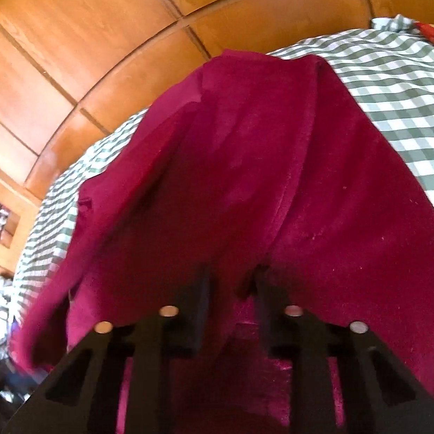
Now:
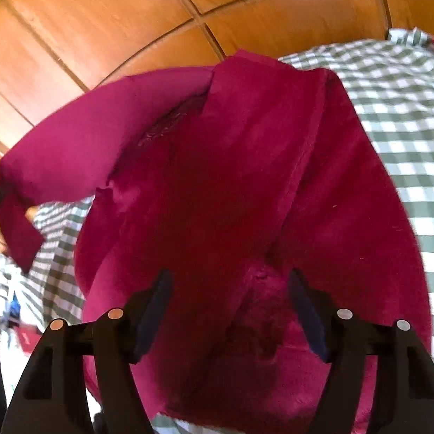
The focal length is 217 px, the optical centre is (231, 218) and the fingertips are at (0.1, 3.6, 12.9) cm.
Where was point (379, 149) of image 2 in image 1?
[380, 128]
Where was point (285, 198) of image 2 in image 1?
[287, 184]
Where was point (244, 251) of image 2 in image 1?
[247, 246]
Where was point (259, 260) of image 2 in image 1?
[263, 255]
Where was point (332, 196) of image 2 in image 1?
[339, 177]
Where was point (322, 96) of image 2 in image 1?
[314, 82]
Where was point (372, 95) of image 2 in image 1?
[365, 78]
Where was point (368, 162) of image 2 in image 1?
[371, 140]
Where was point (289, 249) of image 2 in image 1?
[297, 237]
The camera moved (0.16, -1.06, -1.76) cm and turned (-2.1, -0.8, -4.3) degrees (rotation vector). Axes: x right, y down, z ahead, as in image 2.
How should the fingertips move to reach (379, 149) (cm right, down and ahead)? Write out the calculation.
Same point in image 1: (380, 128)
Lens distortion: too large to triangulate
Depth by eye ≈ 16.0 cm
Right of the camera ≈ 13.9 cm
Down from the camera ≈ -6.4 cm
From the fingertips = (right, down, depth) − fingertips = (13.9, -6.4, 16.0) − (0.1, 3.6, 12.9) = (13.8, -10.0, 3.1) cm
Between the fingers? no
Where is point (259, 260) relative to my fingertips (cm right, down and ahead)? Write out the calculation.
Same point in image 1: (263, 255)
Lens distortion: too large to triangulate
Depth by eye ≈ 13.7 cm
Right of the camera = (x − centre x) × depth / focal length = (259 − 231) × 13.7 / 217 = 1.8 cm
Down from the camera = (y − centre y) × depth / focal length = (260 − 218) × 13.7 / 217 = 2.7 cm
From the fingertips = (right, down, depth) − fingertips = (1.8, 2.7, 13.7) − (0.1, 3.6, 12.9) = (1.7, -0.9, 0.8) cm
Between the fingers? maybe
